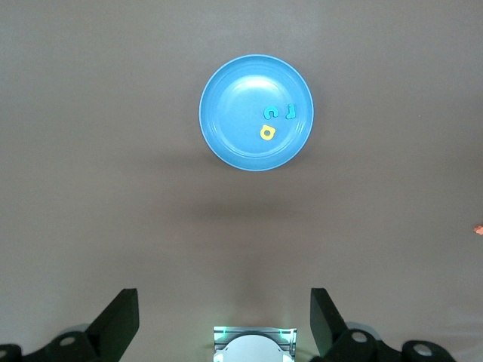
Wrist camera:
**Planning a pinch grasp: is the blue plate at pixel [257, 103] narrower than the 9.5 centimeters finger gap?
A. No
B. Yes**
A

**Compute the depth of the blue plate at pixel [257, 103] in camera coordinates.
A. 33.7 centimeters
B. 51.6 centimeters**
B

